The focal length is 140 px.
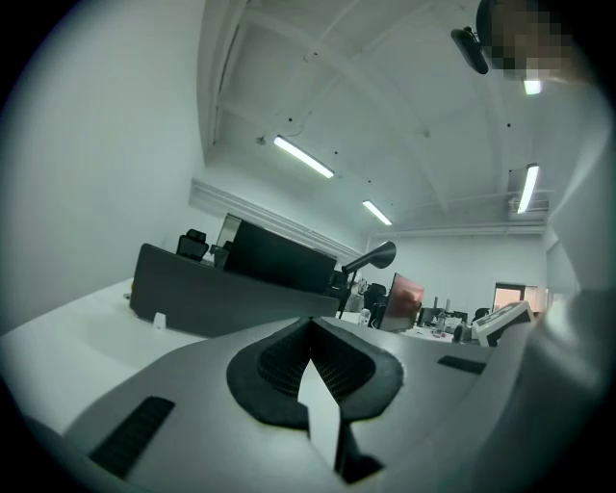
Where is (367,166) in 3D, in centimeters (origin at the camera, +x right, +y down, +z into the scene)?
(122.9, -166.5, 275.1)

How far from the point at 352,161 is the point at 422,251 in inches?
118.93

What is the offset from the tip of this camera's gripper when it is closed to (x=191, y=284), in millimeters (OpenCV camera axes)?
(-381, 74, 266)

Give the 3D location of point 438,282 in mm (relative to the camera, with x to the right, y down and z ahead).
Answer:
(3210, 955, 2851)

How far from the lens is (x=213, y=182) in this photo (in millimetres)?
2741

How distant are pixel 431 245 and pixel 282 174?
174.22 inches

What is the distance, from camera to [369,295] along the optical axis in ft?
7.811

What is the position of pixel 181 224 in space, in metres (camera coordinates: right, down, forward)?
(-2.759, -0.421, 2.527)

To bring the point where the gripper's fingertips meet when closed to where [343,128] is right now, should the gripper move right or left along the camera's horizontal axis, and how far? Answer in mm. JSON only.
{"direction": "right", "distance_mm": 587}

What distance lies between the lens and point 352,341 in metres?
0.069

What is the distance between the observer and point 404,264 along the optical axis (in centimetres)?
366.0

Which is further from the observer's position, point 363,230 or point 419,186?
point 363,230

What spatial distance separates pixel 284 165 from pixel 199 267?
358.9 cm

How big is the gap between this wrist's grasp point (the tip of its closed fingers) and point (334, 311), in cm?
63.3

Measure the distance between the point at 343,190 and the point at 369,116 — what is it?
2005 millimetres

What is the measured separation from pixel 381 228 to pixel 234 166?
470.4 centimetres

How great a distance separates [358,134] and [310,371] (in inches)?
121.39

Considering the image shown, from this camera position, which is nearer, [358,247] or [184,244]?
[184,244]

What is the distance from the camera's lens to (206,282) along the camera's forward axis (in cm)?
40.2

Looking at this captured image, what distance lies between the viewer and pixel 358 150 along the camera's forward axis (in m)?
2.466

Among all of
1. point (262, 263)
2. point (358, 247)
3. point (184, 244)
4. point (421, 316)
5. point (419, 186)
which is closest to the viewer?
point (262, 263)

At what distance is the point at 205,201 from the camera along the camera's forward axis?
285.6cm

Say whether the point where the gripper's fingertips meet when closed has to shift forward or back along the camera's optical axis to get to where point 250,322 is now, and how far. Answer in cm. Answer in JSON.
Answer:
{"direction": "forward", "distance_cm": 36.3}

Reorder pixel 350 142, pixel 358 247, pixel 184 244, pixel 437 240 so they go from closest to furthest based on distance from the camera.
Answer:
1. pixel 184 244
2. pixel 350 142
3. pixel 437 240
4. pixel 358 247

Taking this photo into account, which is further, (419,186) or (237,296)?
(419,186)

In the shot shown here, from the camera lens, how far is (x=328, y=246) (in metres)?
4.118

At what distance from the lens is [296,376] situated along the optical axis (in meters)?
0.081
